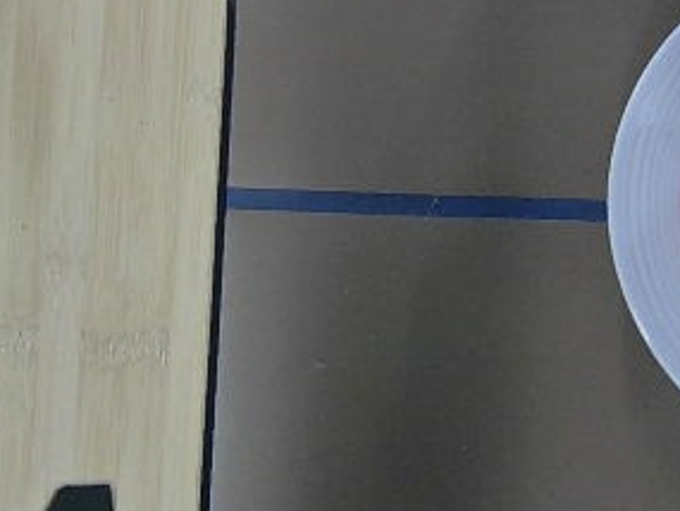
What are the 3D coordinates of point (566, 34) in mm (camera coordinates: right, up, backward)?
(106, 103, -512)

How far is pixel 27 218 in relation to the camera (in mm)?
491

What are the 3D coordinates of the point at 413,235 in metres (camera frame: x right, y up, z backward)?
(0.034, 0.010, -0.511)

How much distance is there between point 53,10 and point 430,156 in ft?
0.601

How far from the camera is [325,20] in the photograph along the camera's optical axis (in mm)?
503

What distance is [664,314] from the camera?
1.614 ft

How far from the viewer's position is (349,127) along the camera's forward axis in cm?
50.7

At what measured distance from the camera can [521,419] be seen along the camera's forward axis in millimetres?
518

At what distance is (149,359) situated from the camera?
49.7 centimetres

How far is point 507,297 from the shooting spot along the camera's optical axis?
1.690 feet

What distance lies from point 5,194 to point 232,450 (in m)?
0.153

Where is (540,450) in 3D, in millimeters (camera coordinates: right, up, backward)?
(92, -88, -519)

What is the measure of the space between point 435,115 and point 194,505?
205 mm

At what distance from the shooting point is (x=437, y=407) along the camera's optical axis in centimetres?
51.5

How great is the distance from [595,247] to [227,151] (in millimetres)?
176

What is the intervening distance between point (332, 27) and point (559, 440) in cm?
21.6

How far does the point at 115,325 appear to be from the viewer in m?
0.496

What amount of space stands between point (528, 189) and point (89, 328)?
8.23 inches
